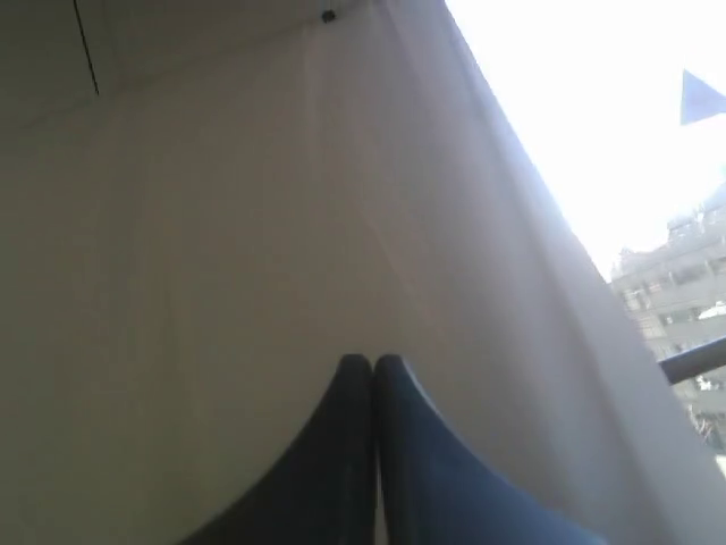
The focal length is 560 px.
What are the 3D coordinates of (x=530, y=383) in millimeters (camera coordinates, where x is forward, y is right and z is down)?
(785, 235, 188)

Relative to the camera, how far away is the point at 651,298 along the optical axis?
2.164 meters

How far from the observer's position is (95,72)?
999mm

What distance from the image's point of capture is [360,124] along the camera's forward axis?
925 mm

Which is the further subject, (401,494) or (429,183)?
(429,183)

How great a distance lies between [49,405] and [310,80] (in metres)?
0.646

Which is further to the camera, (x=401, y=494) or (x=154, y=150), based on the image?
(x=154, y=150)

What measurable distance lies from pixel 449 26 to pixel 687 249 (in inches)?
65.29

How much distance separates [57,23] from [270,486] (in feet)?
3.819

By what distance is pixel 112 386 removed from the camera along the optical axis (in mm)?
798

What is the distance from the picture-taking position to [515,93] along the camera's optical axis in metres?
1.297

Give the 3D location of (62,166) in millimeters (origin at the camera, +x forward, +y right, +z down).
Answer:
(932, -494, -135)

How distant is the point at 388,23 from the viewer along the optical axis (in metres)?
0.990

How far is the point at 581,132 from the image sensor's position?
55.58 inches

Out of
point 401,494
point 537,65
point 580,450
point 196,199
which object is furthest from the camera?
point 537,65

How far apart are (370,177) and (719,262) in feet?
6.052

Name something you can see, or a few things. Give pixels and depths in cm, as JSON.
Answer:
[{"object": "pale curtain", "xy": [284, 206], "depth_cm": 87.1}]

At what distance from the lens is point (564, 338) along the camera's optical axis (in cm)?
80.6
